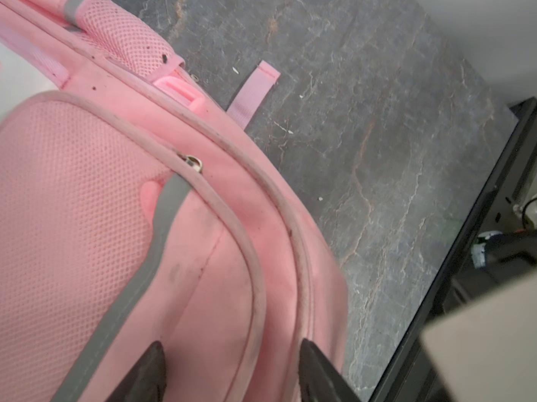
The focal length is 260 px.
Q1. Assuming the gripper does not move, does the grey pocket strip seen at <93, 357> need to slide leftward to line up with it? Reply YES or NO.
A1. NO

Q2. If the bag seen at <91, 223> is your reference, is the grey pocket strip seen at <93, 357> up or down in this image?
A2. down

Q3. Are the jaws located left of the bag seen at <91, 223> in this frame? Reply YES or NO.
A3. NO

